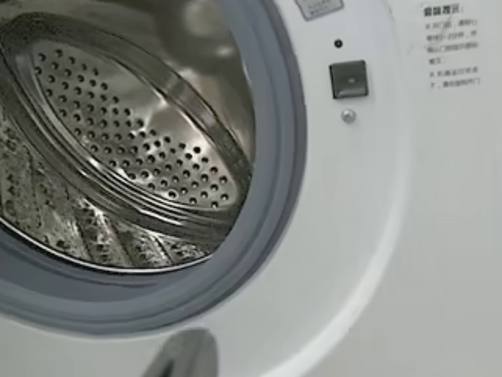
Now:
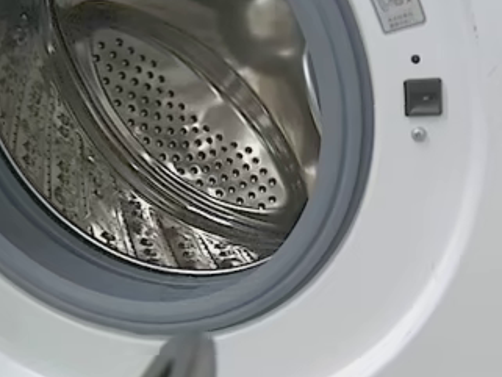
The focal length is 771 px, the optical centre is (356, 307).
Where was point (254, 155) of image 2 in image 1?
[202, 155]
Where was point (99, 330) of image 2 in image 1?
[59, 334]
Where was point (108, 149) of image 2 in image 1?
[57, 159]
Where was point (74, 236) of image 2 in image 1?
[29, 247]
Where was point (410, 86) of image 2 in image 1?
[335, 70]
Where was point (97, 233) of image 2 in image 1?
[52, 242]
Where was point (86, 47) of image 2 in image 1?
[26, 60]
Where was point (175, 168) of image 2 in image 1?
[126, 173]
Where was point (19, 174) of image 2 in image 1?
out of view
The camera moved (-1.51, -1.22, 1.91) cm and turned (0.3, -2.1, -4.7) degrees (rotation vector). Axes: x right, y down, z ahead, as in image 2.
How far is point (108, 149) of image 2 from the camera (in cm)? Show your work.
Match in image 1: (57, 159)
Lens distortion: small
Corrected for the turn = (57, 159) rotated by (-0.3, 2.1, 4.7) degrees = (102, 143)
Shift in x = 102 - 108 = -6 px, too small to triangulate
Depth ≈ 87.5 cm
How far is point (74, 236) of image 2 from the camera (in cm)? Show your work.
Match in image 1: (29, 247)
Lens distortion: small
Corrected for the turn = (29, 247) rotated by (-0.3, 2.1, 4.7) degrees = (68, 227)
Shift in y = 227 - 236 = -9 px, too small to triangulate
Depth ≈ 64.0 cm
